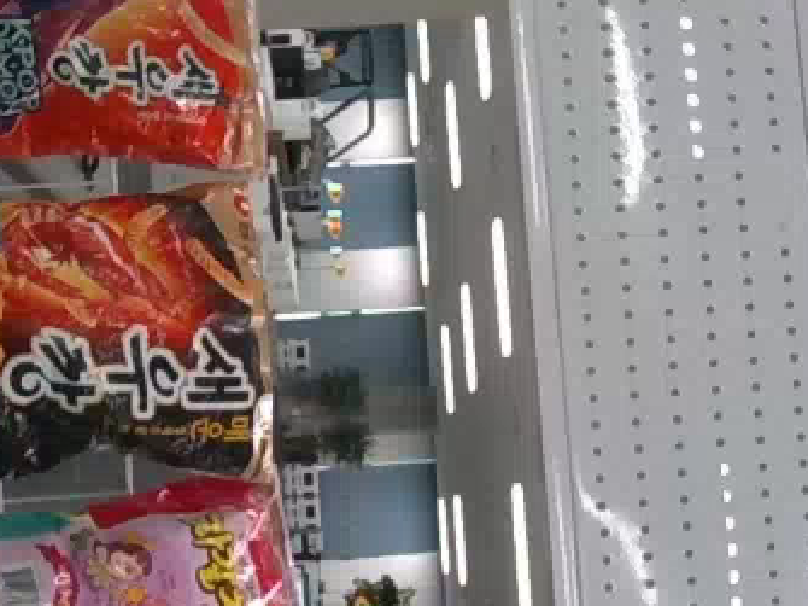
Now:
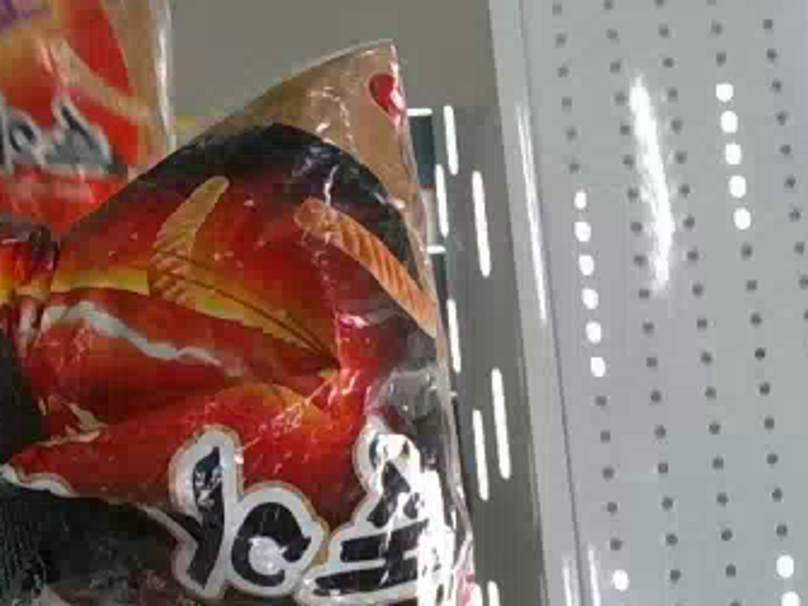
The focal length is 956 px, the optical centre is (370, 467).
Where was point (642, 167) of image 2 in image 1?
[622, 109]
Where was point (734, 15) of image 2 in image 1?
out of view
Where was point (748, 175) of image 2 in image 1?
[703, 117]
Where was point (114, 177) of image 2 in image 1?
[222, 109]
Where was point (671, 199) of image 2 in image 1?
[643, 135]
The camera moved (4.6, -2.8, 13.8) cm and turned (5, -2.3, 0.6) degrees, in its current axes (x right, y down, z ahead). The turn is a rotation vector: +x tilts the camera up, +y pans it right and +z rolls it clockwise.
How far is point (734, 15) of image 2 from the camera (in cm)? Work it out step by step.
Same point in image 1: out of view, so can't triangulate
Estimated depth ≈ 44.6 cm
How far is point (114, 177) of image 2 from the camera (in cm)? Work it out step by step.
Same point in image 1: (222, 109)
Lens distortion: small
Corrected for the turn = (222, 109) rotated by (-5, 2.3, -0.6) degrees = (261, 204)
Shift in x = 261 − 114 = 147 px
Pixels from centre = 261 − 370 = -109 px
Depth = (focal length × move right − pixels from centre × move ahead) ÷ shift = (956 × 4.6 − (-109) × 13.8) ÷ 147 = (4397.6 − (-1504.2)) ÷ 147 = 5901.8 ÷ 147 = 40.1 cm
